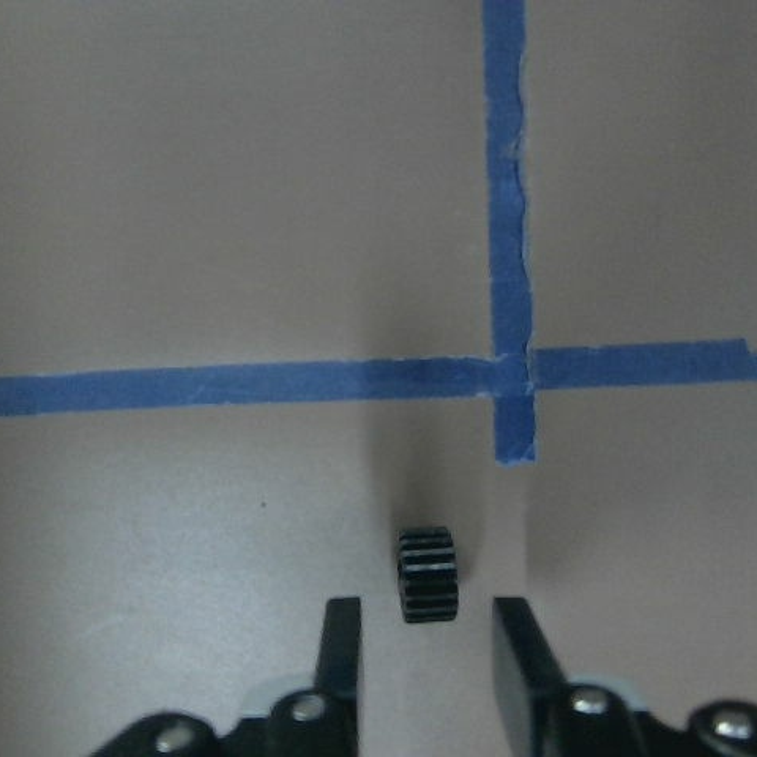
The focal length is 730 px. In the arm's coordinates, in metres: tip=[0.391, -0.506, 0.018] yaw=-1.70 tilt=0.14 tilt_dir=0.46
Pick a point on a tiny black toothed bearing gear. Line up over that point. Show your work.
Tiny black toothed bearing gear: pixel (429, 571)
Spot straight below the gripper: (426, 628)
Error right in the image ≈ 0.001 m
Error up in the image ≈ 0.013 m
Image right, in the arm's axes = (cos(yaw), sin(yaw)) = (cos(-1.70), sin(-1.70)) = (-0.129, -0.992)
Image up, in the arm's axes = (-sin(yaw), cos(yaw)) = (0.992, -0.129)
Move = error right * image right + error up * image up = 0.001 * (-0.129, -0.992) + 0.013 * (0.992, -0.129) = (0.013, -0.003) m
New position = tip + move = (0.391, -0.506) + (0.013, -0.003) = (0.404, -0.509) m
Distance to move = sqrt(0.013^2 + (-0.003)^2) = 0.013 m
Lined up to begin with (within 0.02 m)? 0.013 < 0.02, so yes
